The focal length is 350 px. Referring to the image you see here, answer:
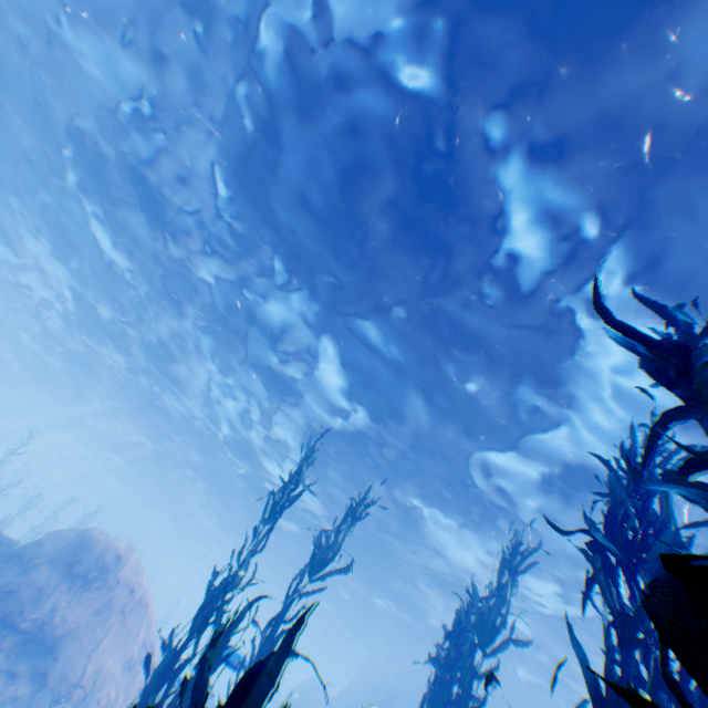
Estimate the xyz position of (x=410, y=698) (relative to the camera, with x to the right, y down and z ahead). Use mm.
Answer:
(3963, 23971, 24625)

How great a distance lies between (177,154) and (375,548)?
20.7m

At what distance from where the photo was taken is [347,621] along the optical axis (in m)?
30.4

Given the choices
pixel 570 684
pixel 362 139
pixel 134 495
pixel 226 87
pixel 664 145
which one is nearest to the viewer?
pixel 664 145

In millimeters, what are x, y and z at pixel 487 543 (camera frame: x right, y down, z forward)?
(5637, 8022, 14969)

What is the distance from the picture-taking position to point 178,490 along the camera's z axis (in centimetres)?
3284

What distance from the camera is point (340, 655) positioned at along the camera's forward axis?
3866 centimetres

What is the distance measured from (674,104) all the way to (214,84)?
1022 centimetres

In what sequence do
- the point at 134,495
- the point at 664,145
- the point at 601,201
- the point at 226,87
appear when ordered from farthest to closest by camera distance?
the point at 134,495, the point at 226,87, the point at 601,201, the point at 664,145

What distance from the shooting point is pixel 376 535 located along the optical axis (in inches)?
760

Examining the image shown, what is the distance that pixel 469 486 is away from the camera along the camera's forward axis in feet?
44.3

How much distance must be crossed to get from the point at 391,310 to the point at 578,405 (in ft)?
18.9

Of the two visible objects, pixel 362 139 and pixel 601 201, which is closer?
pixel 601 201

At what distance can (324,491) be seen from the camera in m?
19.3

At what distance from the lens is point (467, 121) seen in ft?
24.0

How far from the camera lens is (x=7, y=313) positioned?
92.0ft

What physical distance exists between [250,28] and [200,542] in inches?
1808

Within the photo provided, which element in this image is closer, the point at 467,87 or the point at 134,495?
the point at 467,87

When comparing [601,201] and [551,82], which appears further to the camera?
[601,201]

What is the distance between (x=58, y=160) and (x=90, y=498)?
6768 centimetres

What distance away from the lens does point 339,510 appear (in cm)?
1973

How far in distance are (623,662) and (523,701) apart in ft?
94.8

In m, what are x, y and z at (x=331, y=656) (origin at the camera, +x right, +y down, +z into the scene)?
(-2.63, 35.07, 41.03)
